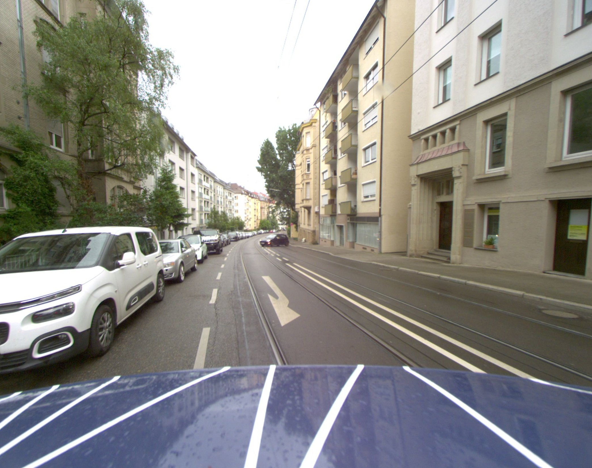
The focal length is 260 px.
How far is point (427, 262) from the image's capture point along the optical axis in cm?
1322

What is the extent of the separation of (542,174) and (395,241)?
9347 millimetres

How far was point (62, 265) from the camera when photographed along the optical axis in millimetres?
4449

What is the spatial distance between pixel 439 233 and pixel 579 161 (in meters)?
6.07

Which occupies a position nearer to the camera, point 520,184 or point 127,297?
point 127,297

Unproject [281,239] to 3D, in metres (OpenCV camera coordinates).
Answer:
(-1.85, 0.68, 29.76)

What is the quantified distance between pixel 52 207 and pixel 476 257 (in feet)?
63.3

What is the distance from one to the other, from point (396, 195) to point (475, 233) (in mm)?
7133

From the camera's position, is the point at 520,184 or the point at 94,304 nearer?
the point at 94,304

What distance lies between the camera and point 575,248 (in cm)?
833

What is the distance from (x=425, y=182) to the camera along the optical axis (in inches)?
541

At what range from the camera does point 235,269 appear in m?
11.6

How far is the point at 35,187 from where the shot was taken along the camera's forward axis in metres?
8.96

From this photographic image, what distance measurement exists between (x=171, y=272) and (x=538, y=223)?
11.5m

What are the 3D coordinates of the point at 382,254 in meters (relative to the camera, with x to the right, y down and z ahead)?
(5.60, 1.35, 17.67)

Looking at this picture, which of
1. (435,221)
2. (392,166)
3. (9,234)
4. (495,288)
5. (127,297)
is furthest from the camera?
(392,166)

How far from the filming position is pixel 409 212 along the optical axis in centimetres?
1455

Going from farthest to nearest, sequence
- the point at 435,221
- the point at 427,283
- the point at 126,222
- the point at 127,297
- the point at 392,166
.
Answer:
the point at 392,166, the point at 435,221, the point at 126,222, the point at 427,283, the point at 127,297

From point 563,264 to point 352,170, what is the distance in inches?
639

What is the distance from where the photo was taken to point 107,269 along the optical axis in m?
3.62

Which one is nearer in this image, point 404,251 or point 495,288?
point 495,288

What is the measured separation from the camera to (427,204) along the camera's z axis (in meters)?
13.8

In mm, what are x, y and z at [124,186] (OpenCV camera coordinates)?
(-12267, -3362, 17465)
